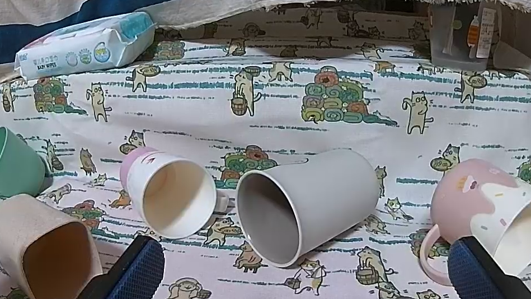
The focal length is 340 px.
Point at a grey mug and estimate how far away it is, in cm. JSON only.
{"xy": [307, 209], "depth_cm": 25.2}
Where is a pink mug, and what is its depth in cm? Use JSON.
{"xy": [492, 214], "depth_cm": 23.1}
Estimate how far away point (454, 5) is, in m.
0.347
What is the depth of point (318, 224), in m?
0.260
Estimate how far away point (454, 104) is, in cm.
38.8
